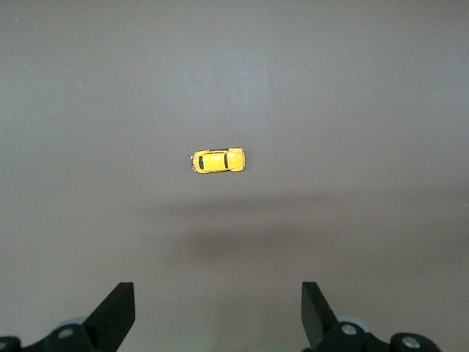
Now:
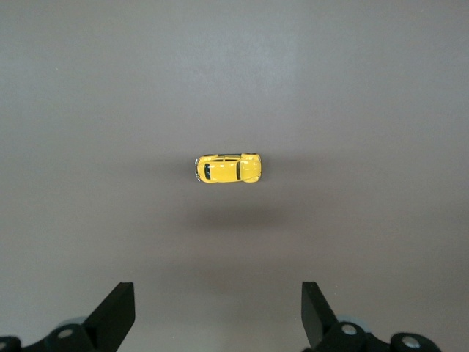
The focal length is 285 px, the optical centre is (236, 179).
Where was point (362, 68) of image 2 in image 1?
[320, 77]
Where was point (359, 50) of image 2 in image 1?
[316, 63]
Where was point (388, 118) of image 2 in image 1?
[344, 115]
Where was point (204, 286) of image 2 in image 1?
[201, 265]
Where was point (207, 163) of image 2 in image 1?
[201, 156]
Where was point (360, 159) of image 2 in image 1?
[325, 149]
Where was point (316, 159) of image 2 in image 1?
[290, 150]
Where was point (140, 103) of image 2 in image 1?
[146, 110]
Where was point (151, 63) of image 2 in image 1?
[154, 79]
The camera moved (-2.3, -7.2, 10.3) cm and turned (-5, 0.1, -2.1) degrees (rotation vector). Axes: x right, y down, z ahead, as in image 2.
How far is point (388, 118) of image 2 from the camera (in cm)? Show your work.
Same point in image 1: (344, 115)
Lens distortion: small
Corrected for the turn = (344, 115) rotated by (5, -0.1, 2.1) degrees = (349, 92)
Parallax in x = 349 - 388 = -39 px
Pixels from centre = 349 - 236 = 113 px
Depth = (focal length · move right - pixels from centre · move ahead) / parallax = (285 · (-2.3) - 113 · 10.3) / (-39) = (-655.5 - 1163.9) / (-39) = -1819.4 / (-39) = 46.7 cm
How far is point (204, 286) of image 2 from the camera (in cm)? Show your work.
Same point in image 1: (201, 265)
Lens distortion: small
Corrected for the turn = (201, 265) rotated by (5, -0.1, 2.1) degrees = (199, 237)
Parallax in y = 237 - 286 = -49 px
Pixels from centre = 237 - 179 = 58 px
Depth = (focal length · move down - pixels from centre · move ahead) / parallax = (285 · (-7.2) - 58 · 10.3) / (-49) = (-2052 - 597.4) / (-49) = -2649.4 / (-49) = 54.1 cm
